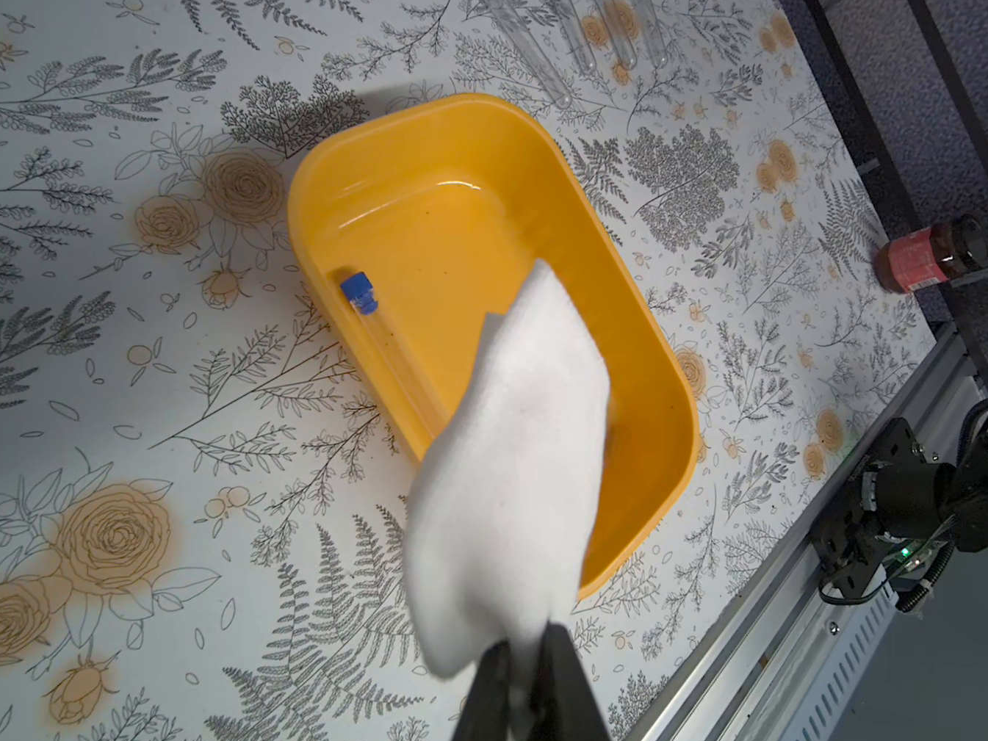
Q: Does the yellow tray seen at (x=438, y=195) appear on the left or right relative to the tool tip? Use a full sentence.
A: To grasp the yellow tray, the jaws have to slide left.
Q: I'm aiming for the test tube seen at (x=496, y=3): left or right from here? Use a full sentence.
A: To center on the test tube seen at (x=496, y=3), the arm must translate left.
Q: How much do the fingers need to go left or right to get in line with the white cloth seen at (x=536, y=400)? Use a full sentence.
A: The left-right offset of the white cloth with respect to the end effector is 3 millimetres right.
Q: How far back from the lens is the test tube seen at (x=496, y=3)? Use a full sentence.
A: The distance between the camera and the test tube seen at (x=496, y=3) comes out to 381 millimetres.
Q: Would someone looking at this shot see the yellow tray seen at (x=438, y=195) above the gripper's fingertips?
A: Yes.
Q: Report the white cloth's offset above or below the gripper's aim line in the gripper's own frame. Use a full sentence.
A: On the wrist cam picture, the white cloth is away from where the fingers aim, vertically, by 34 millimetres up.
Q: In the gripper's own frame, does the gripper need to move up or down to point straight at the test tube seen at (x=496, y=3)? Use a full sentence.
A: In the gripper frame, the vertical direction toward the test tube seen at (x=496, y=3) is up.
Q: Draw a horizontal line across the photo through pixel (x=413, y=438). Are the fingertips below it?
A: Yes.
